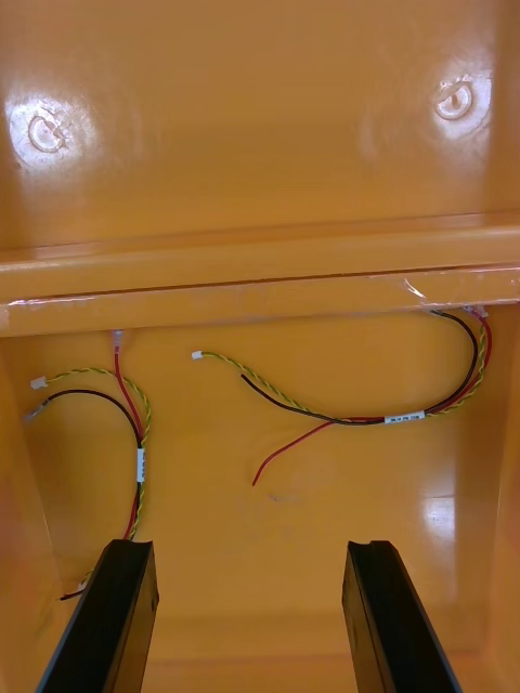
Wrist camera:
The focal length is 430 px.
[request] Estimate depth: the point at (194, 545).
[reply] Approximately 28.8 cm.
[request] Looking at this photo, is the point at (44, 636) farther from the camera than the point at (141, 47)?
[reply] Yes.
[request] Between the point at (154, 93) and the point at (424, 550), which is at greater depth?
[reply] The point at (424, 550).
[request] Can you measure the point at (154, 93) to the point at (62, 354)?
[reply] Approximately 15.1 cm.
[request] camera to the point at (62, 354) distance pls
[reply] Approximately 25.1 cm.
[request] How far apart are the point at (98, 227) and the point at (194, 545) in real space, point to point?
[reply] Approximately 21.2 cm.
[request] Give me the range from the camera to the point at (98, 227).
[reply] Approximately 23.2 cm.
